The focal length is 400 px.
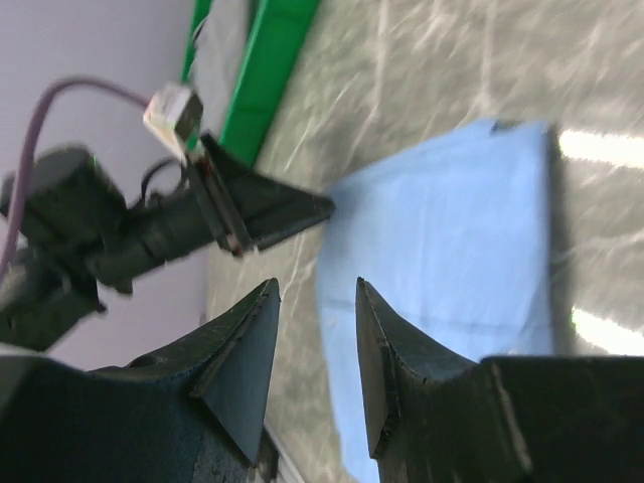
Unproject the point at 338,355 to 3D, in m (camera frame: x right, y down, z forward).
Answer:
(0.008, 0.109, 0.372)

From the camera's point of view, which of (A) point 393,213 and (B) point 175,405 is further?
(A) point 393,213

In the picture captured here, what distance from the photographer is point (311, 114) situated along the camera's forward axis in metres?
0.438

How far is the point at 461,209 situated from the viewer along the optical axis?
259 millimetres

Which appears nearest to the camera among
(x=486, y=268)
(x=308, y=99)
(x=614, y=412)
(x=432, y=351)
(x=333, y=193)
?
(x=614, y=412)

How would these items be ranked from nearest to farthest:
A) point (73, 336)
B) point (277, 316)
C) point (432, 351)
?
point (432, 351)
point (277, 316)
point (73, 336)

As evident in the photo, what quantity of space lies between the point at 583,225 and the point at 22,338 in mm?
399

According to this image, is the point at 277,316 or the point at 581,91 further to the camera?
the point at 581,91

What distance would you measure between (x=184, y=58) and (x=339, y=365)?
1.803 ft

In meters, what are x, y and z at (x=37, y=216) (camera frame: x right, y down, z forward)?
(-0.205, -0.016, 0.275)

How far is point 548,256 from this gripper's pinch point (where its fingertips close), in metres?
0.144

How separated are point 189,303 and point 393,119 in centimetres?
65.5

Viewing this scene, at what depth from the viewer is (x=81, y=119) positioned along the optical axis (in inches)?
25.03

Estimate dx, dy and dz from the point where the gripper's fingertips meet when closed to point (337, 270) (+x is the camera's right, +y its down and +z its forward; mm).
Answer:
(13, 10, 223)

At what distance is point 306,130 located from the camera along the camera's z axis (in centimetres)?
44.8

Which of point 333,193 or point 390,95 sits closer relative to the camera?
point 390,95

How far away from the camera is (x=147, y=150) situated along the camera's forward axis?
2.288 feet

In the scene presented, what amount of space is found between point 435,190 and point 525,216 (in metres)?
0.070

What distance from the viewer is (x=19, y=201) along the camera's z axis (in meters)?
0.261

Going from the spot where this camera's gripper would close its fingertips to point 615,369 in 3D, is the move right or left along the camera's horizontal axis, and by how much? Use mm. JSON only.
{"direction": "right", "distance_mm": 29}

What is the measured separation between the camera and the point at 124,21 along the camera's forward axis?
0.628 meters

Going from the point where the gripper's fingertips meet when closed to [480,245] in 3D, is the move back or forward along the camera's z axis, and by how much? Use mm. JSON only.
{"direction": "forward", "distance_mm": 94}

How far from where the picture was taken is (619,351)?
198 mm

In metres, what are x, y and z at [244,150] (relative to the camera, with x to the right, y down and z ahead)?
(-0.117, -0.122, 0.540)

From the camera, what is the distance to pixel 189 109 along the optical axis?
0.332 meters

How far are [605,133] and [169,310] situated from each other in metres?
0.799

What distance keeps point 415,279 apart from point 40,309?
28.5 centimetres
